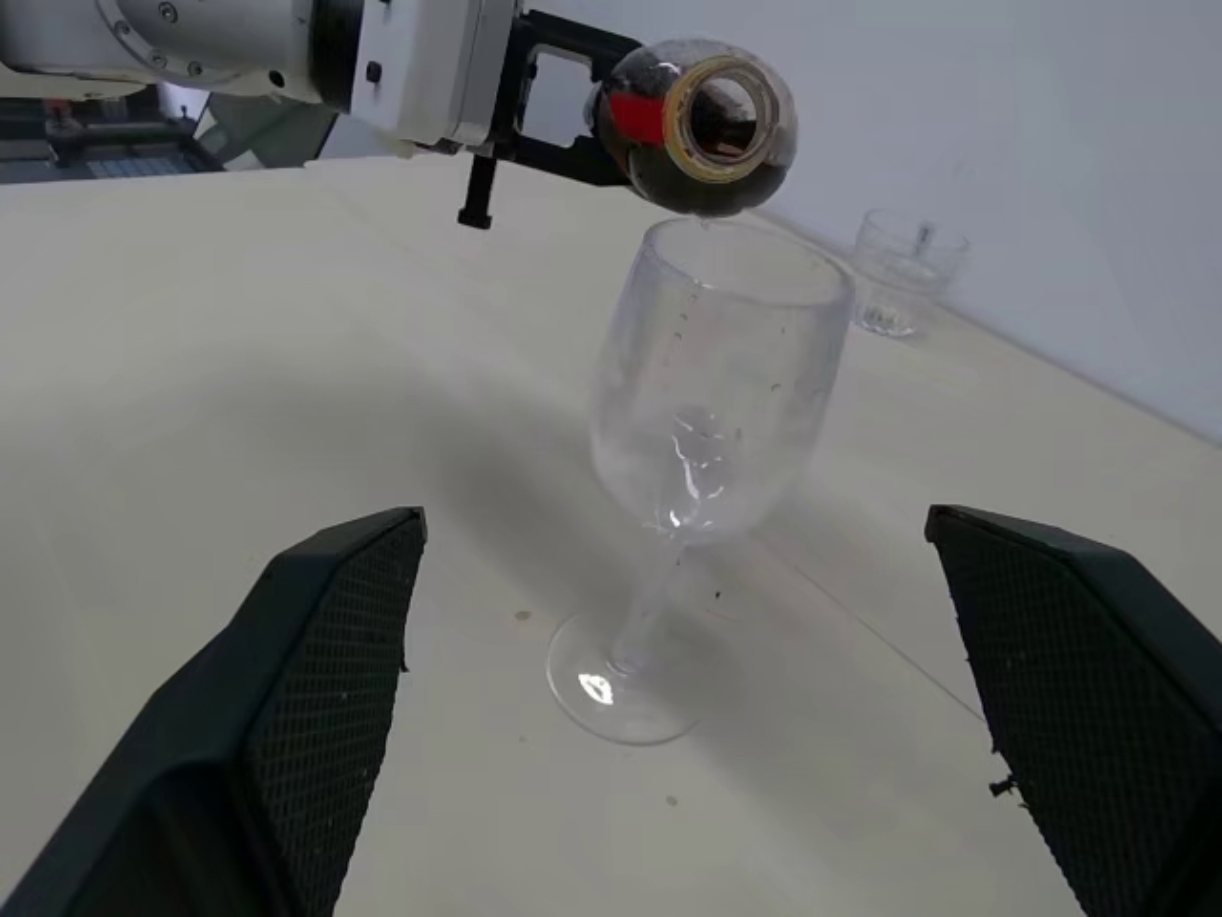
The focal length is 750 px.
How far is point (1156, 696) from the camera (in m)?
0.06
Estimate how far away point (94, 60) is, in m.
0.23
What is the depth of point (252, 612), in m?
0.07
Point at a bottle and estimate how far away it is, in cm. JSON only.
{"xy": [694, 115], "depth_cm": 21.9}
